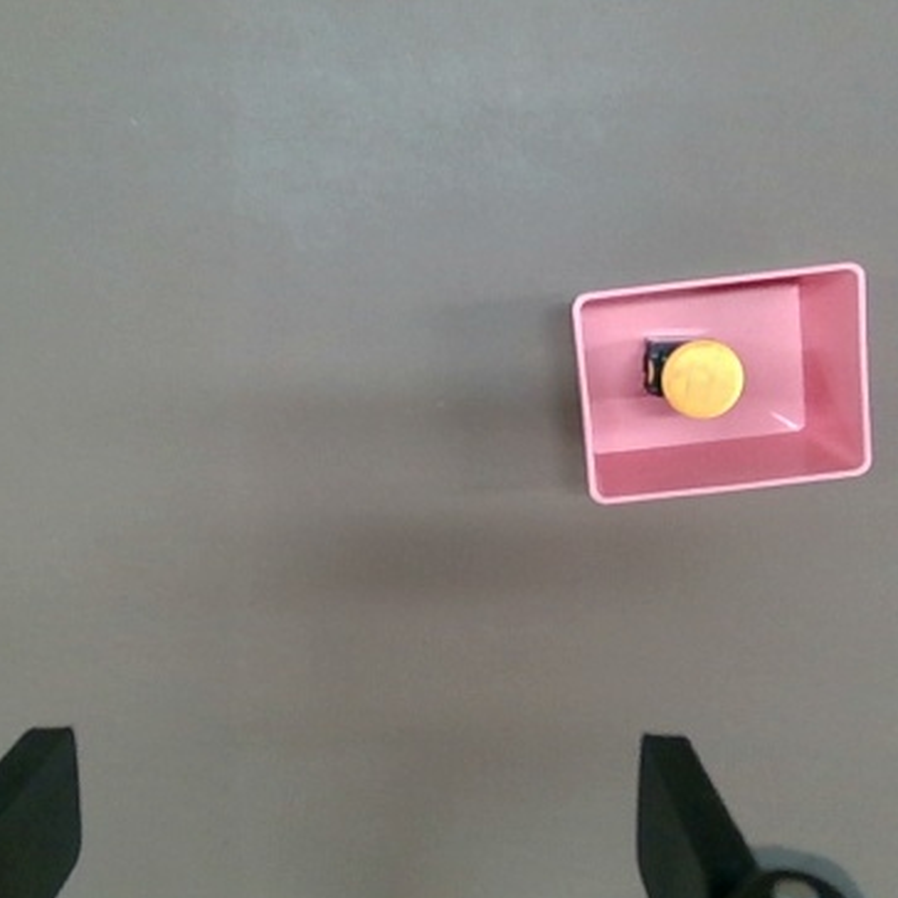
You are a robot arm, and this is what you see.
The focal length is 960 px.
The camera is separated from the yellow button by 46.5 centimetres.
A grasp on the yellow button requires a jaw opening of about 3.9 centimetres.
